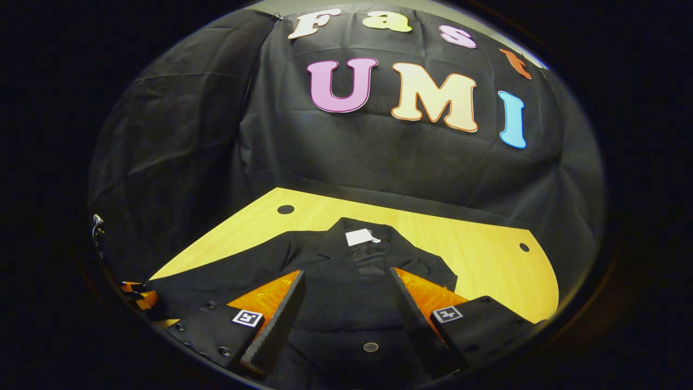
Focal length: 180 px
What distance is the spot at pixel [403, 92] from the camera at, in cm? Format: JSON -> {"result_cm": 51.4}
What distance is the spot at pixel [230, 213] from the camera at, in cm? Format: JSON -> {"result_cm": 83.7}
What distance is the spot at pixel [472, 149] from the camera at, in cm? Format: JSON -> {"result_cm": 54.3}
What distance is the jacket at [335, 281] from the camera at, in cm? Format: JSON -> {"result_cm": 31.0}
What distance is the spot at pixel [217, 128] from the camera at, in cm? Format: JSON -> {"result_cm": 57.8}
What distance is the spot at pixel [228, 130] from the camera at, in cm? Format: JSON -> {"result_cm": 64.9}
